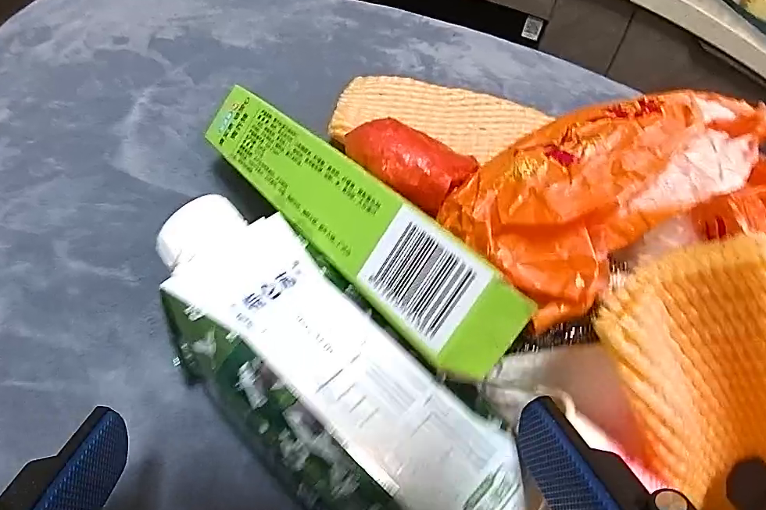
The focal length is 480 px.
Locate a red packet with one point.

(408,156)

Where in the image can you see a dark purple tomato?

I can't find the dark purple tomato in this picture.

